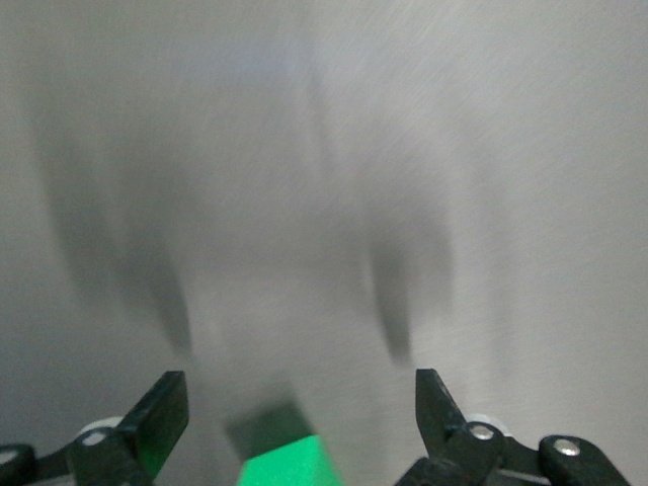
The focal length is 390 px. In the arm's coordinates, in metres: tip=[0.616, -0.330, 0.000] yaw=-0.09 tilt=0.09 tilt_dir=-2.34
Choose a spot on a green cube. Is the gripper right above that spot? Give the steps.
Green cube: at (291, 465)
Spot straight below the gripper: (305, 383)
Error right in the image ≈ -0.006 m
Error up in the image ≈ -0.032 m
Image right, in the arm's axes = (cos(yaw), sin(yaw)) = (cos(-0.09), sin(-0.09)) = (0.996, -0.090)
Image up, in the arm's axes = (-sin(yaw), cos(yaw)) = (0.090, 0.996)
Move = error right × image right + error up × image up = -0.006 × (0.996, -0.090) + (-0.032) × (0.090, 0.996) = (-0.009, -0.031) m
Goal = tip + move = (0.616, -0.330) + (-0.009, -0.031) = (0.607, -0.361) m
Distance to move = √((-0.009)² + (-0.031)²) = 0.032 m
Lined up (within 0.02 m)? 0.032 ≥ 0.02, so no
